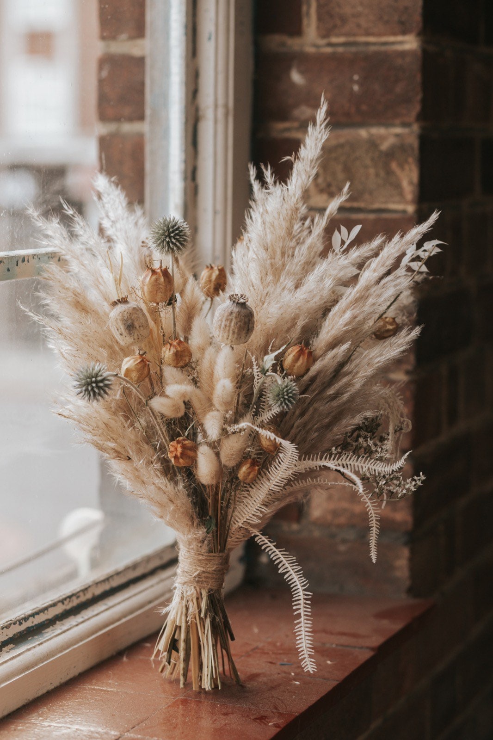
Of the dried poppy seed pod at (234, 320) and the white dried fern frond at (298, 599), the lower depth value goes to the dried poppy seed pod.
Between the twine wrapping and the surface at (146, 184), the one that lies farther from the camera is the surface at (146, 184).
The surface at (266, 287) sits 1.2 m from the camera.
Measured from the camera, the surface at (287, 519) is 1.5 m away.
Measured from the camera, the surface at (95, 298) is 1.2 m away.
